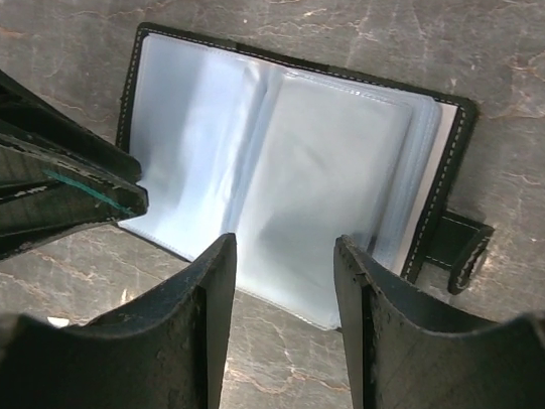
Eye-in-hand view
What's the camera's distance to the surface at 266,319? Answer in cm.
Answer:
About 18 cm.
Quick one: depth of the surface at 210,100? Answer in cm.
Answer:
About 18 cm.
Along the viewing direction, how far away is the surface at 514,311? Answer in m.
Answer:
About 0.14 m.
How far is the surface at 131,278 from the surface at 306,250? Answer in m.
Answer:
About 0.11 m.
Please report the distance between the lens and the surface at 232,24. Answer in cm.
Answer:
About 18 cm.
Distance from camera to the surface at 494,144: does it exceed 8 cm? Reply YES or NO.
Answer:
YES.
